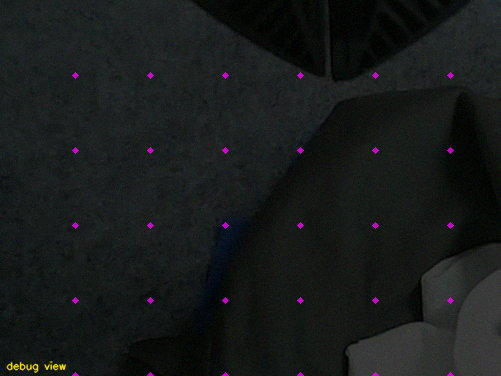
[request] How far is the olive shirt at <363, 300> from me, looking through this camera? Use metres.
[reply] 0.20 m.
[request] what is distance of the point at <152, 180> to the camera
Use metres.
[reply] 0.25 m.
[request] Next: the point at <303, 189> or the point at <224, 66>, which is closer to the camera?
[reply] The point at <303, 189>.
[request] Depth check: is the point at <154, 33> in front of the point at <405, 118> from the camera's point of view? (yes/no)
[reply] No.
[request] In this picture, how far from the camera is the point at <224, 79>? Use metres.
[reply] 0.25 m.
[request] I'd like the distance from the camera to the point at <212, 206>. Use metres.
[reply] 0.25 m.
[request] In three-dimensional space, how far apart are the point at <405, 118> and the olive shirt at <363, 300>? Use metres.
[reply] 0.06 m.
